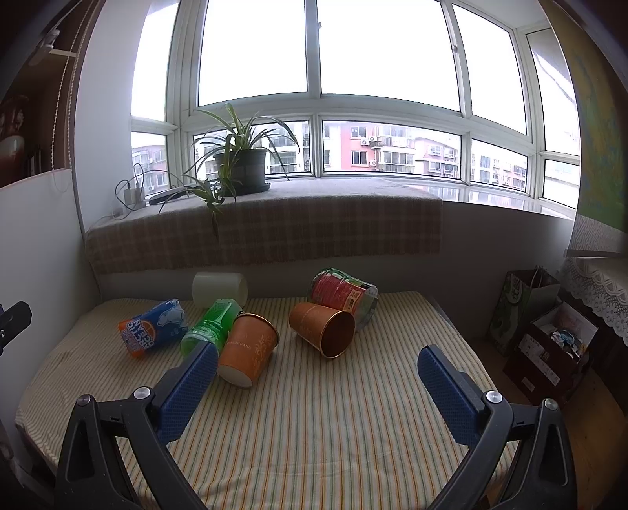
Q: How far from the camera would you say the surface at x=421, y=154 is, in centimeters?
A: Approximately 119.4 cm.
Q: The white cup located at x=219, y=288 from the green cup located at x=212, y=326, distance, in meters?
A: roughly 0.123 m
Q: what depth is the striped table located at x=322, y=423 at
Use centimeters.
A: Close to 23.8 cm.
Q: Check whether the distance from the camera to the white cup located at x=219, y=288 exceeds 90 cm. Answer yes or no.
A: No
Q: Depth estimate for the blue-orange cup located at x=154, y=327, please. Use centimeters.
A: About 31.9 cm.
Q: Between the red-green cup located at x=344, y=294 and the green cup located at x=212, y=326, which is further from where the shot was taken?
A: The red-green cup is the farther one.
